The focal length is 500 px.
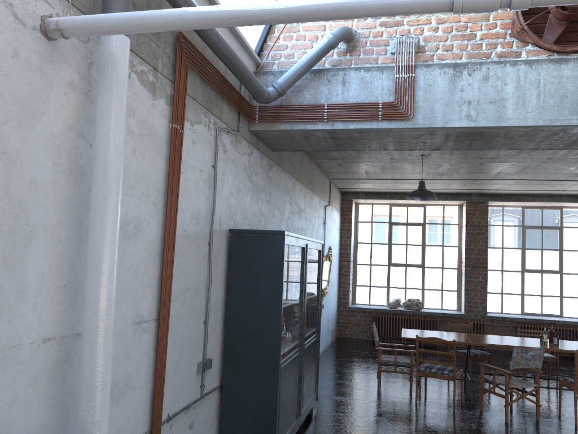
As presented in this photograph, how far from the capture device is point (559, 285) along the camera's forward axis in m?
13.0

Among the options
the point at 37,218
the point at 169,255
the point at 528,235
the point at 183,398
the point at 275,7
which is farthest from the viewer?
the point at 528,235

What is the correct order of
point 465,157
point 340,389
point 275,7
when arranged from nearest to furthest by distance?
1. point 275,7
2. point 340,389
3. point 465,157

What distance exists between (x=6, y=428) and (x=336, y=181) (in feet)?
33.1

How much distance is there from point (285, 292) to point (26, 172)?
10.2 ft

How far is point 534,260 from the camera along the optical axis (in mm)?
13151

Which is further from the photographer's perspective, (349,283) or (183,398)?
(349,283)

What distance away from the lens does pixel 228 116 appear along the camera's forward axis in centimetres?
492

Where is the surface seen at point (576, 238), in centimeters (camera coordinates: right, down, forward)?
(745, 55, 1298)

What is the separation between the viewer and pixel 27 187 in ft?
7.68

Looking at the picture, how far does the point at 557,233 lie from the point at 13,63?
44.9 feet

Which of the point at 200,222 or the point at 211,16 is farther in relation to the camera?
the point at 200,222

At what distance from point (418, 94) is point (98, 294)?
3873 mm

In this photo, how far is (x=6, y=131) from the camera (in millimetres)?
2207

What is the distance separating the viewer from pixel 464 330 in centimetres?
1266

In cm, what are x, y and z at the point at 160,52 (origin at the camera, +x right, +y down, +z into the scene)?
(-91, -116, 355)

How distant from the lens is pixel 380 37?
5.40 m

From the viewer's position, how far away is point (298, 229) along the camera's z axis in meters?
8.25

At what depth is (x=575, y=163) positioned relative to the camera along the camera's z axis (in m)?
8.72

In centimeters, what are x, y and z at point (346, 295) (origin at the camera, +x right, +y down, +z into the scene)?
(153, 211, 1340)

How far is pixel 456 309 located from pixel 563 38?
9.46 m

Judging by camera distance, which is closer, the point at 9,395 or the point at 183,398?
the point at 9,395

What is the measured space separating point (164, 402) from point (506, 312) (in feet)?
38.1
